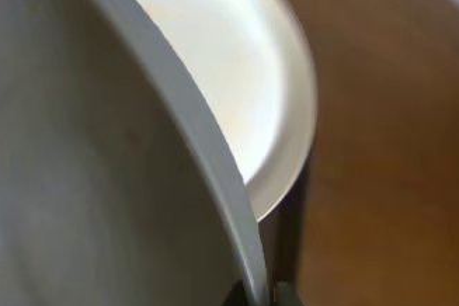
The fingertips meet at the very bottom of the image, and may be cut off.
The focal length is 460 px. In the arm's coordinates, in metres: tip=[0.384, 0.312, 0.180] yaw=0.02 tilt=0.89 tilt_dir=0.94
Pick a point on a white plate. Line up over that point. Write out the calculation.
White plate: at (216, 41)
Spot straight below the gripper: (178, 290)
Error right in the image ≈ 0.088 m
Error up in the image ≈ 0.151 m
Image right, in the arm's axes = (cos(yaw), sin(yaw)) = (cos(0.02), sin(0.02)) = (1.000, 0.020)
Image up, in the arm's axes = (-sin(yaw), cos(yaw)) = (-0.020, 1.000)
Move = error right * image right + error up * image up = 0.088 * (1.000, 0.020) + 0.151 * (-0.020, 1.000) = (0.085, 0.153) m
Target = tip + move = (0.384, 0.312) + (0.085, 0.153) = (0.469, 0.465) m
Length of the move = sqrt(0.085^2 + 0.153^2) = 0.175 m
Lined up already (within 0.02 m)? 0.175 >= 0.02, so no
